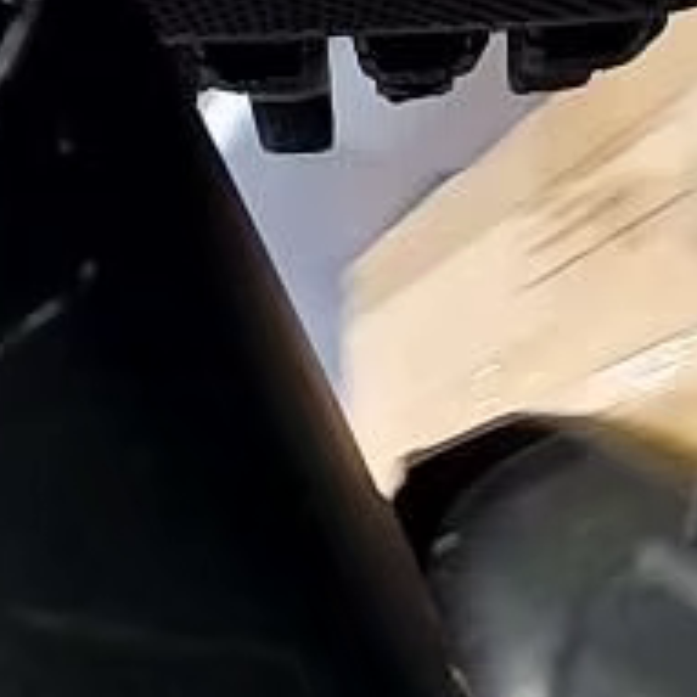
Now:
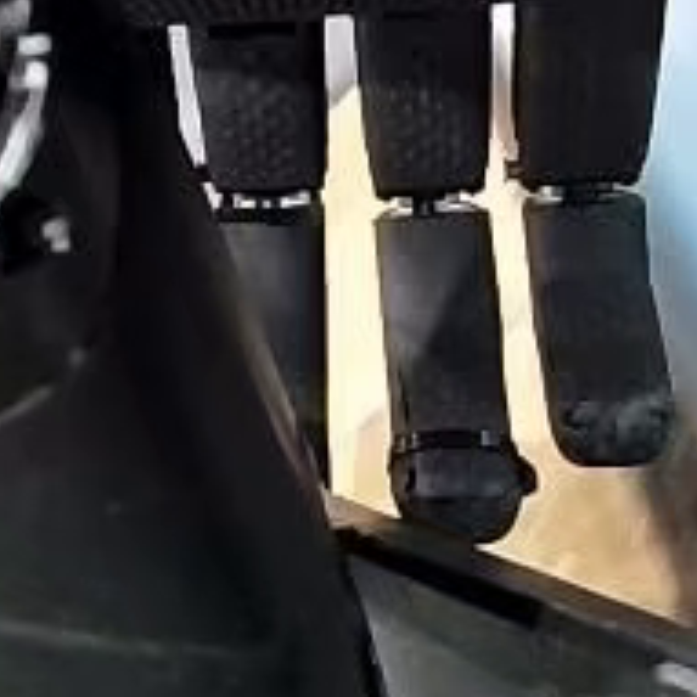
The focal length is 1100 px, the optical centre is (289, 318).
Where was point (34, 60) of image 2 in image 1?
moved
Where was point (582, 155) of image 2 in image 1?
moved
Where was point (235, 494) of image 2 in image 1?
on the gripper
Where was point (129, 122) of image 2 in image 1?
on the gripper
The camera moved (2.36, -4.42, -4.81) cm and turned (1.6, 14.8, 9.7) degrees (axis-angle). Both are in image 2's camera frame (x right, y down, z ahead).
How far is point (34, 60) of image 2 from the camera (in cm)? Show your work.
Same point in image 1: it moved, so can't triangulate
Depth ≈ 5.8 cm
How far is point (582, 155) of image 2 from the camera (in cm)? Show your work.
Same point in image 1: it moved, so can't triangulate
Depth ≈ 14.8 cm
